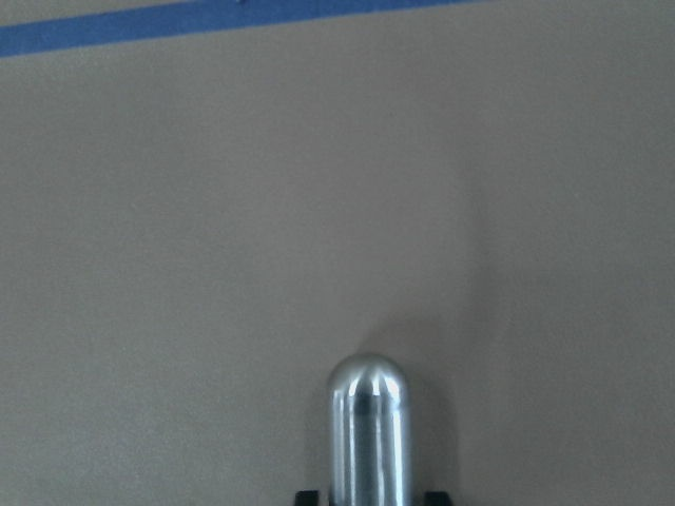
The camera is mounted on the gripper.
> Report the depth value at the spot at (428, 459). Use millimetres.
approx. 154mm
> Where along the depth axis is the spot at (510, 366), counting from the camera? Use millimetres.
approx. 147mm
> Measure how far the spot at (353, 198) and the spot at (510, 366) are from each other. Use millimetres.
approx. 69mm
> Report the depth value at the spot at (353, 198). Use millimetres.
approx. 150mm
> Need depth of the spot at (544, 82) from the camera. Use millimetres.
approx. 138mm
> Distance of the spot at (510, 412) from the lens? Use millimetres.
approx. 148mm
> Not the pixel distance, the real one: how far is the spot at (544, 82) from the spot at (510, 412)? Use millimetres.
approx. 97mm
